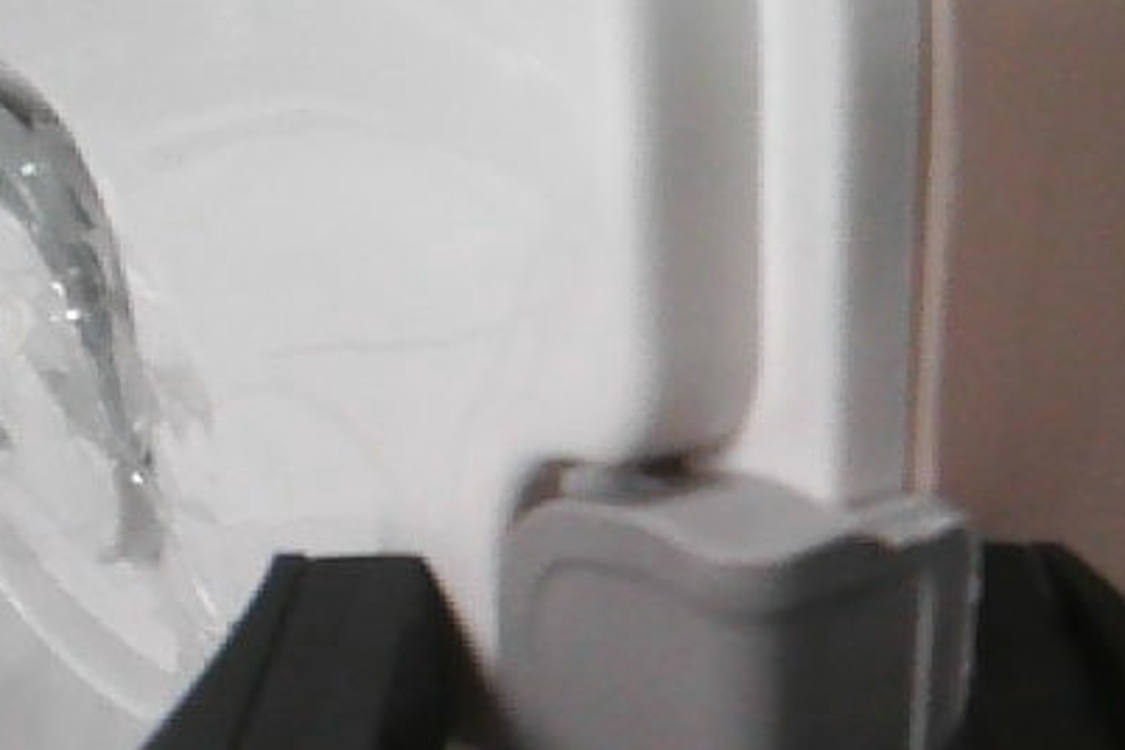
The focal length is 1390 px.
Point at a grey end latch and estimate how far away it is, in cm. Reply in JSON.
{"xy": [737, 653], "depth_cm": 8.2}
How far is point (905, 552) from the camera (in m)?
0.086
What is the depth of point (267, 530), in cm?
13.6
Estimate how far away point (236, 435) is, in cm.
13.8
